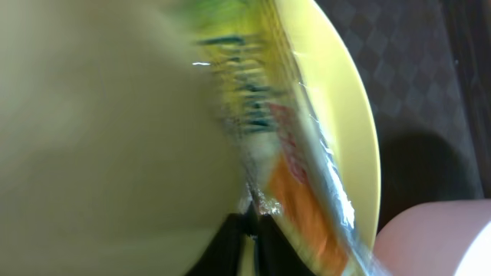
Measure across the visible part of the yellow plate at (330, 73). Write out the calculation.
Physical size ≈ 2.0 cm
Edges: (321, 125), (370, 107)
Apparent size = √((370 − 321)² + (125 − 107)²) = 52 px
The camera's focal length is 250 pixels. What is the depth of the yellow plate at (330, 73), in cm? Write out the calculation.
Distance = focal length × physical size / apparent size = 250 × 2.0 / 52 = 9.6 cm
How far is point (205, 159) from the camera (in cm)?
10.3
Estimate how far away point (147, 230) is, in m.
0.095
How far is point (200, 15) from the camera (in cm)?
10.2
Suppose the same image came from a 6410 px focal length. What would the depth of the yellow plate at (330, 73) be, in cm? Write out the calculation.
Distance = focal length × physical size / apparent size = 6410 × 2.0 / 52 = 246.5 cm
